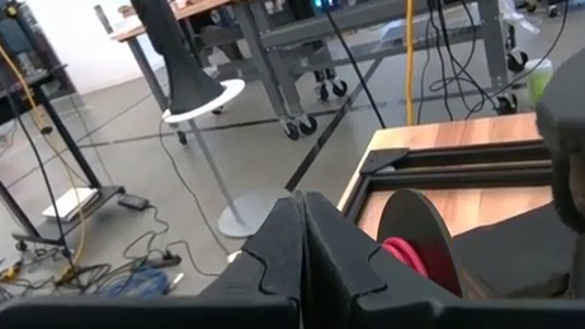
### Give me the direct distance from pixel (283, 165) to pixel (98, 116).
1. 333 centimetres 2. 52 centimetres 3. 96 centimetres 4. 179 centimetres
1

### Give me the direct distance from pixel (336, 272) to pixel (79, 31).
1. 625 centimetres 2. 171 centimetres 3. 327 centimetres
1

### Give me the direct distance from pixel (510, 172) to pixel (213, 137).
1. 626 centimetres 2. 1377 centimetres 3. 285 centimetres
3

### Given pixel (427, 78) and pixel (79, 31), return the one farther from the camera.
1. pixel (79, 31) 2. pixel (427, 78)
1

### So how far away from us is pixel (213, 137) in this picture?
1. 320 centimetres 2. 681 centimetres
1

